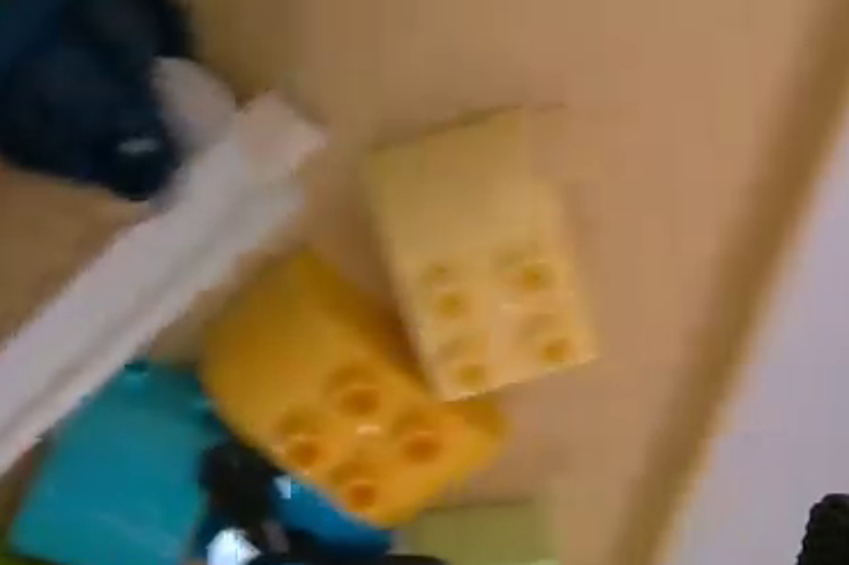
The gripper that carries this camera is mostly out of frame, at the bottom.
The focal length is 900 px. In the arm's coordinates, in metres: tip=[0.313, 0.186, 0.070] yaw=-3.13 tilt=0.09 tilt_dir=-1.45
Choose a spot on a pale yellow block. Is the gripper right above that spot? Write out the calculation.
Pale yellow block: at (485, 252)
Spot straight below the gripper: (372, 260)
Offset right in the picture ~ 0.021 m
Offset up in the picture ~ 0.003 m
Picture right, in the arm's axes = (cos(yaw), sin(yaw)) = (cos(-3.13), sin(-3.13)) = (-1.000, -0.012)
Picture up, in the arm's axes = (-sin(yaw), cos(yaw)) = (0.012, -1.000)
Move = offset right * picture right + offset up * picture up = 0.021 * (-1.000, -0.012) + 0.003 * (0.012, -1.000) = (-0.021, -0.003) m
New position = tip + move = (0.313, 0.186) + (-0.021, -0.003) = (0.292, 0.183) m
Distance to move = sqrt((-0.021)**2 + (-0.003)**2) = 0.021 m
Lined up (within 0.02 m)? 0.021 >= 0.02, so no
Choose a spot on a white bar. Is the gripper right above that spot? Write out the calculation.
White bar: at (91, 312)
Spot straight below the gripper: (372, 260)
Offset right in the picture ~ -0.045 m
Offset up in the picture ~ 0.002 m
Picture right, in the arm's axes = (cos(yaw), sin(yaw)) = (cos(-3.13), sin(-3.13)) = (-1.000, -0.012)
Picture up, in the arm's axes = (-sin(yaw), cos(yaw)) = (0.012, -1.000)
Move = offset right * picture right + offset up * picture up = -0.045 * (-1.000, -0.012) + 0.002 * (0.012, -1.000) = (0.045, -0.001) m
New position = tip + move = (0.313, 0.186) + (0.045, -0.001) = (0.358, 0.185) m
Distance to move = sqrt(0.045**2 + (-0.001)**2) = 0.045 m
Lined up (within 0.02 m)? 0.045 >= 0.02, so no
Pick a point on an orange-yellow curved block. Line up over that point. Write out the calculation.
Orange-yellow curved block: at (344, 388)
Spot straight below the gripper: (372, 260)
Offset right in the picture ~ -0.005 m
Offset up in the picture ~ -0.026 m
Picture right, in the arm's axes = (cos(yaw), sin(yaw)) = (cos(-3.13), sin(-3.13)) = (-1.000, -0.012)
Picture up, in the arm's axes = (-sin(yaw), cos(yaw)) = (0.012, -1.000)
Move = offset right * picture right + offset up * picture up = -0.005 * (-1.000, -0.012) + (-0.026) * (0.012, -1.000) = (0.005, 0.026) m
New position = tip + move = (0.313, 0.186) + (0.005, 0.026) = (0.318, 0.212) m
Distance to move = sqrt(0.005**2 + 0.026**2) = 0.026 m
Lined up before moving (within 0.02 m)? 0.026 >= 0.02, so no
